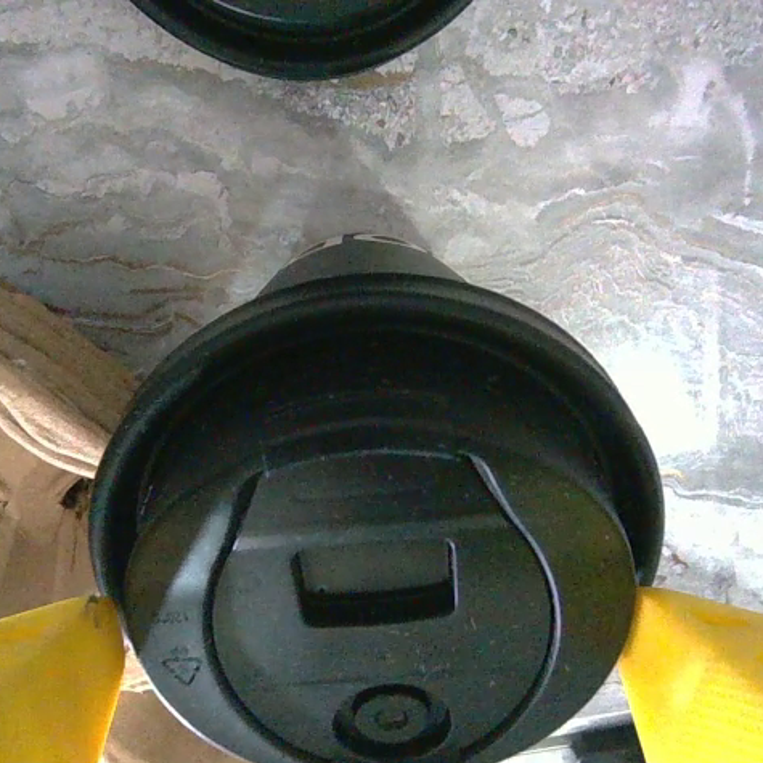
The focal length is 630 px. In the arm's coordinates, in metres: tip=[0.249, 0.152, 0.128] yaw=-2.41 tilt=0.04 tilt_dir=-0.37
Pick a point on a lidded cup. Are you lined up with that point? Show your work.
Lidded cup: at (378, 546)
Where the gripper would land: (370, 623)
Offset right in the image ≈ 0.002 m
Offset up in the image ≈ 0.020 m
Image right, in the arm's axes = (cos(yaw), sin(yaw)) = (cos(-2.41), sin(-2.41)) = (-0.744, -0.668)
Image up, in the arm's axes = (-sin(yaw), cos(yaw)) = (0.668, -0.744)
Move = offset right × image right + offset up × image up = 0.002 × (-0.744, -0.668) + 0.020 × (0.668, -0.744) = (0.012, -0.016) m
Target = tip + move = (0.249, 0.152) + (0.012, -0.016) = (0.261, 0.136) m
Distance to move = √(0.012² + (-0.016)²) = 0.02000 m
Lined up (within 0.02 m)? 0.02000 ≥ 0.02, so no
